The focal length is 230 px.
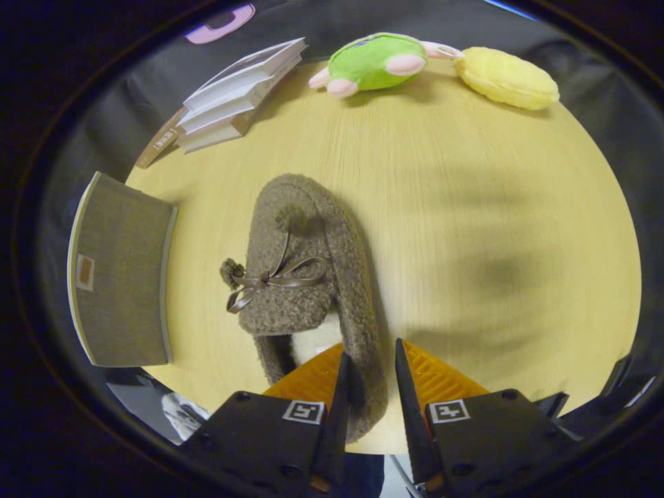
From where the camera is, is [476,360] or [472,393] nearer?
[472,393]

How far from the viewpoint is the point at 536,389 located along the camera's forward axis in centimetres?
10.7

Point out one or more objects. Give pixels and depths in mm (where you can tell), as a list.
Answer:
- small tan label (86, 273)
- thin leather bow (302, 277): 139 mm
- light wooden round table (485, 208): 176 mm
- yellow plush cushion-like toy (507, 79)

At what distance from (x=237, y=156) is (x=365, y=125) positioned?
0.189 meters

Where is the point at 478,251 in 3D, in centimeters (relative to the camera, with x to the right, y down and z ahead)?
(12.7, 0.1, 16.8)

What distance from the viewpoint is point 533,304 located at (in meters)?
0.138

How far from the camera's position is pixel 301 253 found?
146 mm

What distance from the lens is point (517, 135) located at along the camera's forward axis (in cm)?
18.4

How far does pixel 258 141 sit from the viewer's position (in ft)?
0.958

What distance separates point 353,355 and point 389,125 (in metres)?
0.280

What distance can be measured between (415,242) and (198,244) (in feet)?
0.837

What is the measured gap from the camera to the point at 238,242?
23.8cm

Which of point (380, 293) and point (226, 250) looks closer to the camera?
point (380, 293)

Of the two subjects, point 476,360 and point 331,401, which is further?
point 476,360

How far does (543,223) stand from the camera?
153 millimetres

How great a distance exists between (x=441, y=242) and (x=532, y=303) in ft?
0.366

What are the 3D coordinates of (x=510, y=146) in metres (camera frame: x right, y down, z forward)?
(0.204, -0.149, 0.183)

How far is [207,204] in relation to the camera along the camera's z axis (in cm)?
27.5
